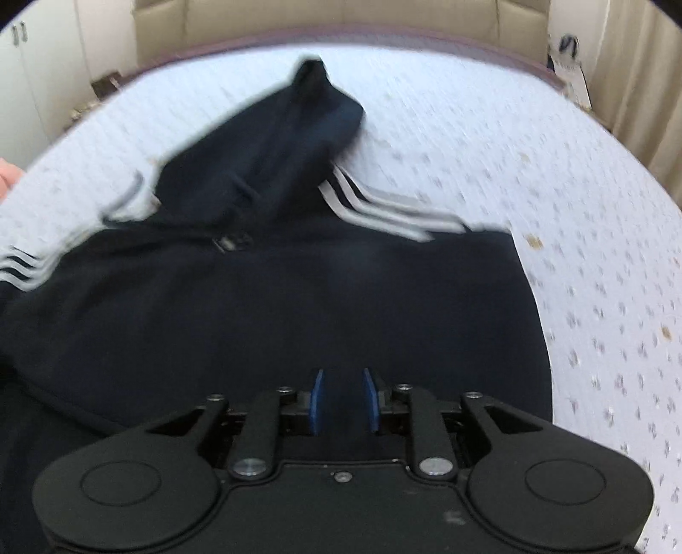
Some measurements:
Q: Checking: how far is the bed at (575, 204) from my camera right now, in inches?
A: 14.0 inches
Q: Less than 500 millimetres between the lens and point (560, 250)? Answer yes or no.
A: Yes
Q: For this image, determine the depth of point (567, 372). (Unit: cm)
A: 21.2 centimetres
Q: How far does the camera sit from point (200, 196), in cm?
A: 30.5 centimetres
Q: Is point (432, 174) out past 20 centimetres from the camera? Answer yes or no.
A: Yes
